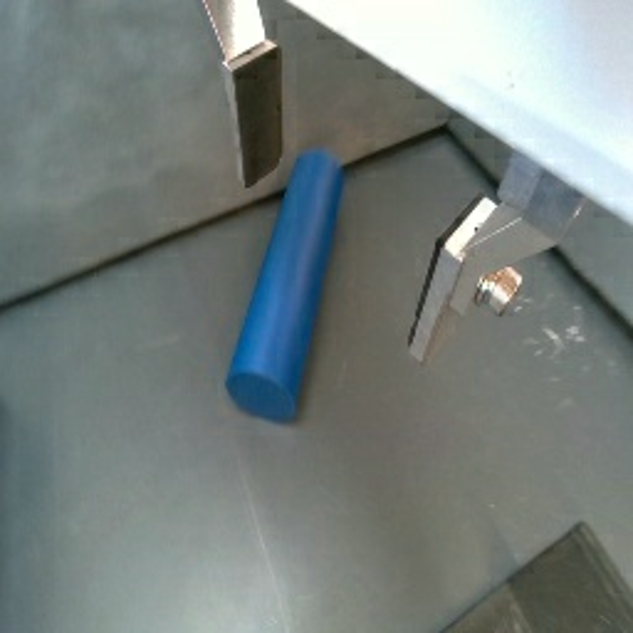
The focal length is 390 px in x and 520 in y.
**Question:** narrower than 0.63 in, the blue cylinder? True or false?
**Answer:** False

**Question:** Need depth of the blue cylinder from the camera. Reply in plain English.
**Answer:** 7.9 in, roughly.

